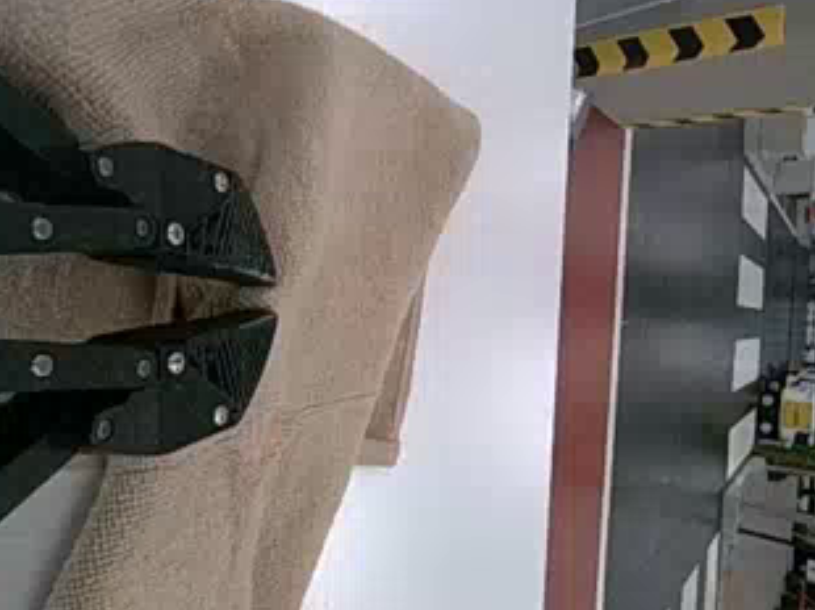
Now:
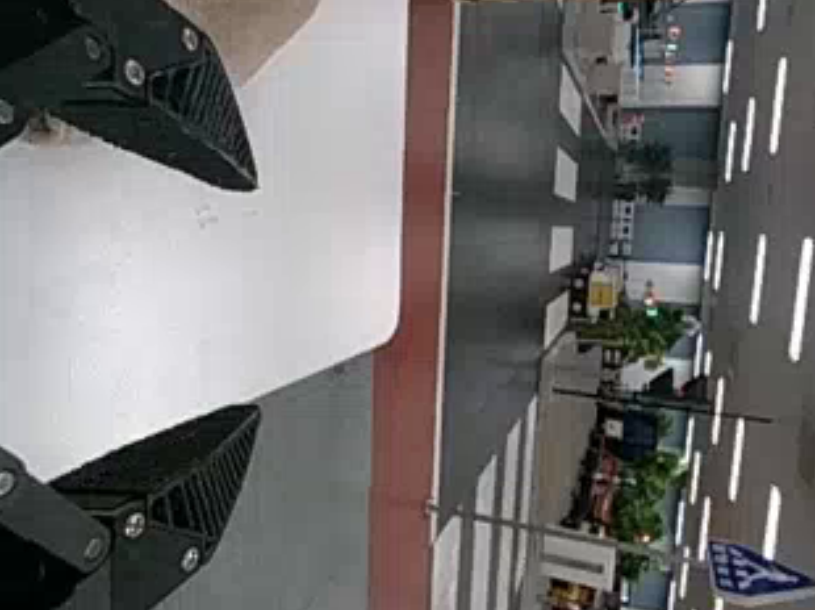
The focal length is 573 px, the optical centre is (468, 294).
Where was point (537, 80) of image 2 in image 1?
[716, 185]
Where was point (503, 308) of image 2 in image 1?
[678, 438]
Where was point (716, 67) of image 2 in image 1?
out of view
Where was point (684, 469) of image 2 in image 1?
out of view
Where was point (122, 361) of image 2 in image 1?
out of view
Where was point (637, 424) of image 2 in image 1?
out of view
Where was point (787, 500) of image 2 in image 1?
out of view
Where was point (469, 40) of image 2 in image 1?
[641, 162]
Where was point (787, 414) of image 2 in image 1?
out of view
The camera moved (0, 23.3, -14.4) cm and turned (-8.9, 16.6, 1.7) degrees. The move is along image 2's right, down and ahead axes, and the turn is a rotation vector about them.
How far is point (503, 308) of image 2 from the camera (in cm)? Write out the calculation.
Same point in image 1: (678, 438)
Lens distortion: small
Corrected for the turn = (678, 438) rotated by (8.9, -16.6, -1.7) degrees = (503, 337)
Parallax in y = 337 − 308 = 29 px
Pixels from centre = 337 − 294 = 43 px
Depth = (focal length × move down − pixels from centre × move ahead) / parallax = (573 × 23.3 − 43 × (-14.4)) / 29 = (13350.9 − (-619.2)) / 29 = 13970.1 / 29 = 481.7 cm
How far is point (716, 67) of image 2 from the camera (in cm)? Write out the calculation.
Same point in image 1: out of view, so can't triangulate
Estimated depth ≈ 1341.0 cm
